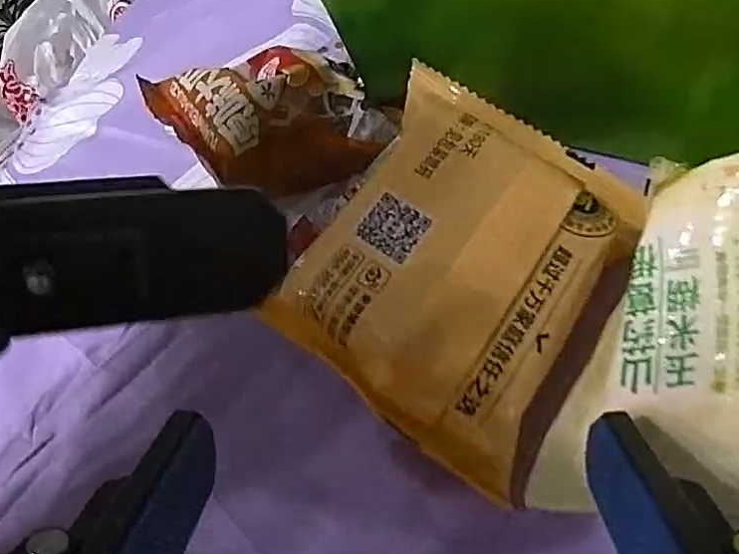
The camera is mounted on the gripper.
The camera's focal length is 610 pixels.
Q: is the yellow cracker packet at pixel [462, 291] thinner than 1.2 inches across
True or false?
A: False.
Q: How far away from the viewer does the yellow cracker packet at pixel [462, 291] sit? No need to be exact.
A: 0.13 metres.
